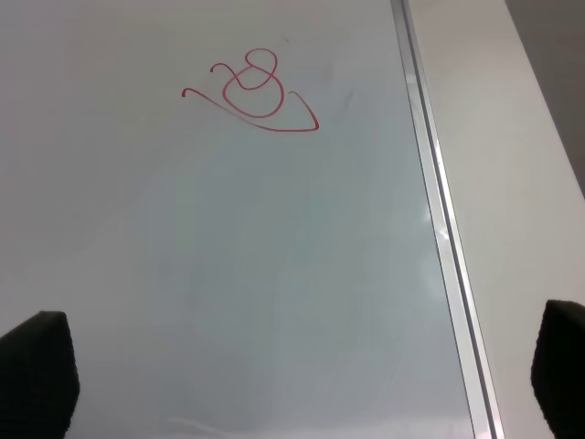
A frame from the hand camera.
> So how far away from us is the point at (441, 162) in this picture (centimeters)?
53.3 centimeters.
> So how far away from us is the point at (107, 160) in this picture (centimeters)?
53.0 centimeters.
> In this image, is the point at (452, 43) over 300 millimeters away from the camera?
Yes.
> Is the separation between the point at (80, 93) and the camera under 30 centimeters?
No.
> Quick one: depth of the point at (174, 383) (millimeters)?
394 millimeters.
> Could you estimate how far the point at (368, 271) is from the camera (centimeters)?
45.4 centimeters.
